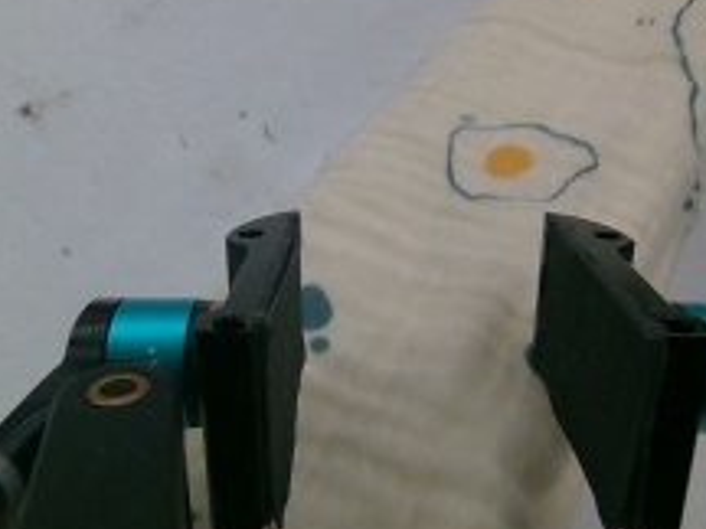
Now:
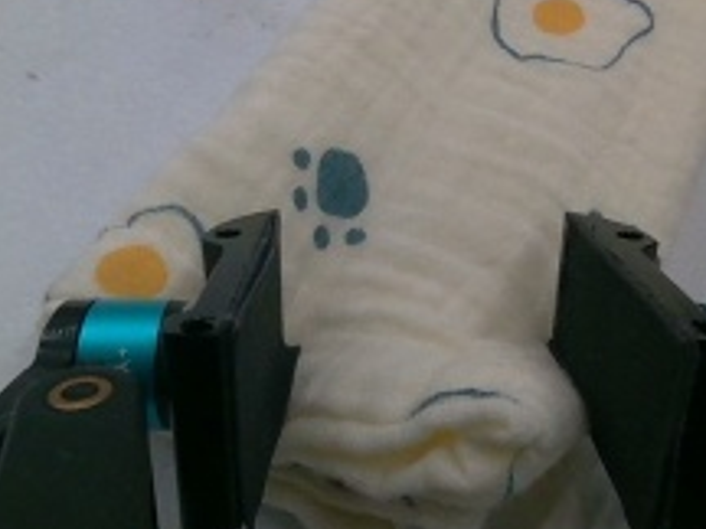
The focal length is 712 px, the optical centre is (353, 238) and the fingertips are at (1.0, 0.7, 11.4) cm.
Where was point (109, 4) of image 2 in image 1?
[138, 181]
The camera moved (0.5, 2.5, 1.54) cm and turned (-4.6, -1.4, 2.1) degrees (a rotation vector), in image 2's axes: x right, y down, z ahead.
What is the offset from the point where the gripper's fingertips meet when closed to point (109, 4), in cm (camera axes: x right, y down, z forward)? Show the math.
In image 1: (138, 181)
Lens distortion: small
Without the rotation = (138, 181) rotated by (4.6, 1.4, -2.1) degrees = (152, 131)
Parallax in y = 131 − 4 = 127 px
Pixels from centre = 131 − 238 = -107 px
Depth = (focal length × move down − pixels from centre × move ahead) ÷ parallax = (712 × 2.5 − (-107) × 1.54) ÷ 127 = (1780 − (-164.78)) ÷ 127 = 1944.78 ÷ 127 = 15.3 cm
Right of the camera = (x − centre x) × depth ÷ focal length = (109 − 353) × 15.3 ÷ 712 = -5.2 cm
Down from the camera = (y − centre y) × depth ÷ focal length = (4 − 238) × 15.3 ÷ 712 = -5.0 cm
From the fingertips = (right, down, depth) − fingertips = (-5.2, -5.0, 15.3) − (1.0, 0.7, 11.4) = (-6.2, -5.7, 3.9) cm
Between the fingers? no
